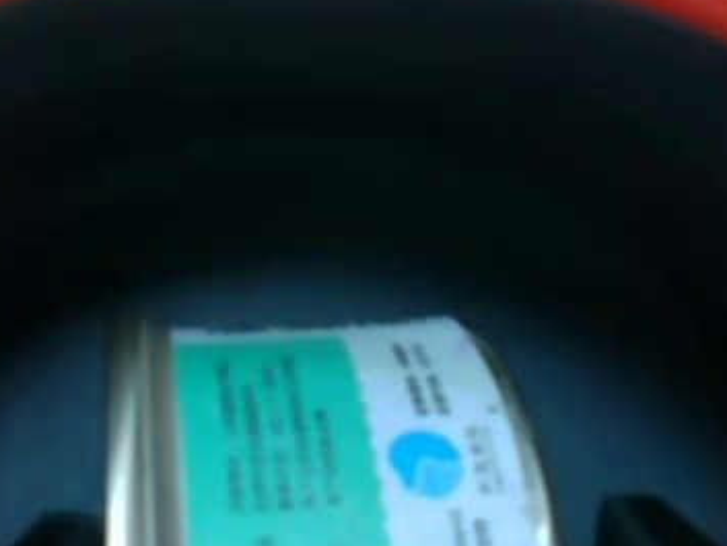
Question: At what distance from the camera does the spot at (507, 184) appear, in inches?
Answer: Around 5.6 in

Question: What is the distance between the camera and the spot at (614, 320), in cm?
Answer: Around 15.2 cm

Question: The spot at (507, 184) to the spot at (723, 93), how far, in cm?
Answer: Around 4.0 cm

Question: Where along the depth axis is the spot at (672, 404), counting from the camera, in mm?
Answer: Around 154 mm

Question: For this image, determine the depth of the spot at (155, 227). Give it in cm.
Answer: Around 14.4 cm

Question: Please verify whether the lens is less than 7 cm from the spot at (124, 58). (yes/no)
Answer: No

